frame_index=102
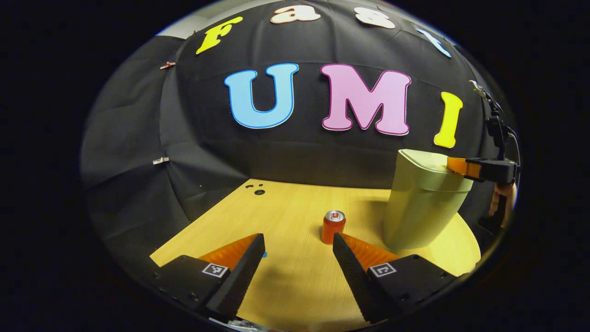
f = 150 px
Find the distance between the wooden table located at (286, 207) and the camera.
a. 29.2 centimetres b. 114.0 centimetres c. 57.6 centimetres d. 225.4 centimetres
c. 57.6 centimetres
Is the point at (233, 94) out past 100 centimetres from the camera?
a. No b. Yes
a. No
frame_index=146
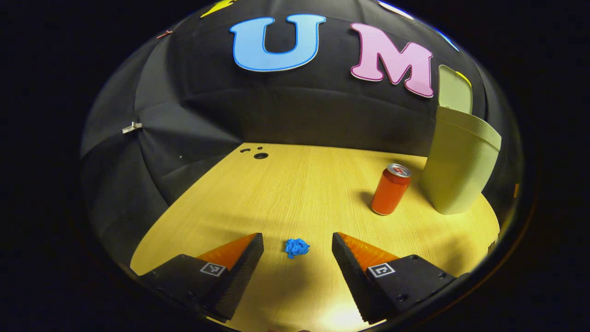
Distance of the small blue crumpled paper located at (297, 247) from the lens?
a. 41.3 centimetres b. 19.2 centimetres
b. 19.2 centimetres
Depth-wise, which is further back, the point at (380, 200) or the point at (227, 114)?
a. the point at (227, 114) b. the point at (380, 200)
a. the point at (227, 114)
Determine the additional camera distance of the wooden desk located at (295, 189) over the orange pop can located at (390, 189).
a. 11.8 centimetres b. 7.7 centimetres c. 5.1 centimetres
a. 11.8 centimetres
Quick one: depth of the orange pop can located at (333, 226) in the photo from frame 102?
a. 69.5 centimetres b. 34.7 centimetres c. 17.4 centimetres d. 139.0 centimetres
b. 34.7 centimetres
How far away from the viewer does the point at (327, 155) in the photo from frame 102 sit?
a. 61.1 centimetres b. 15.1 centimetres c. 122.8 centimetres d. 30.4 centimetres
a. 61.1 centimetres
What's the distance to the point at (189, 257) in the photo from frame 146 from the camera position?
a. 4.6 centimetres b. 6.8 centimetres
b. 6.8 centimetres
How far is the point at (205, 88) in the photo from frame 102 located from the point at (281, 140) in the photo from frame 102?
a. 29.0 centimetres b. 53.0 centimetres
b. 53.0 centimetres
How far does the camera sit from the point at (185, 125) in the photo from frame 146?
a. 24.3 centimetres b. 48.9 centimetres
b. 48.9 centimetres
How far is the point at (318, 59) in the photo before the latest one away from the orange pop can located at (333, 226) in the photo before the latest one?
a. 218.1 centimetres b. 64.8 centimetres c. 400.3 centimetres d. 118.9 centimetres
b. 64.8 centimetres
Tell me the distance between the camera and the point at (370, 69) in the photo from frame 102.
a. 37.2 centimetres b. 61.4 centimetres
a. 37.2 centimetres
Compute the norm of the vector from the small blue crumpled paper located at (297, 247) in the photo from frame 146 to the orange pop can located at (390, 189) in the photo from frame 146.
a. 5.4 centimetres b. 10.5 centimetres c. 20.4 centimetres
c. 20.4 centimetres
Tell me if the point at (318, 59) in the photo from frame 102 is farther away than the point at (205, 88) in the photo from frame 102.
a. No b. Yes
a. No
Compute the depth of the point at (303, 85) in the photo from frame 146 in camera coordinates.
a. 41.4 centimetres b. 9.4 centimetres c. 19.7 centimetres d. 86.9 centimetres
a. 41.4 centimetres
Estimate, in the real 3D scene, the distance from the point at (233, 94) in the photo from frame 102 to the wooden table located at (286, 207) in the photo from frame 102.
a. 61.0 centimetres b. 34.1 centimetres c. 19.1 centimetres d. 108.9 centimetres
a. 61.0 centimetres
